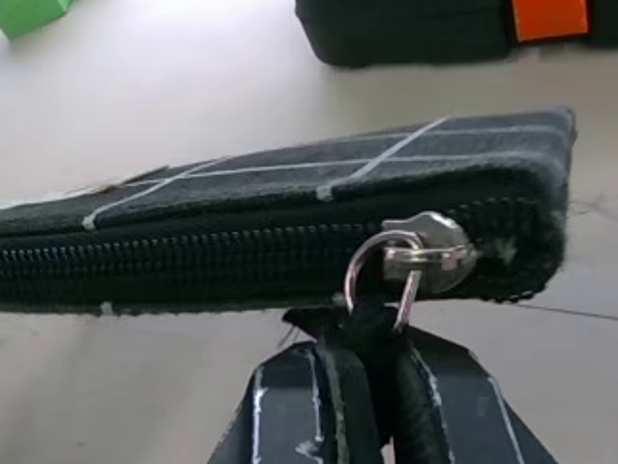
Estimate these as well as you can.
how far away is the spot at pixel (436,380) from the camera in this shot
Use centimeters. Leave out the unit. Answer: 7.6
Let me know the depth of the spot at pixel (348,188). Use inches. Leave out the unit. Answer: 3.7
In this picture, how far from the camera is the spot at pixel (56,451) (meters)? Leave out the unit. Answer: 0.237
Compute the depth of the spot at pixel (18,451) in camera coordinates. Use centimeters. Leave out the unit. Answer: 24.3
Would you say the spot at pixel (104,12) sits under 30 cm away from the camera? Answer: nope
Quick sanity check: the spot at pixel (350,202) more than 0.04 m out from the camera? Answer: yep
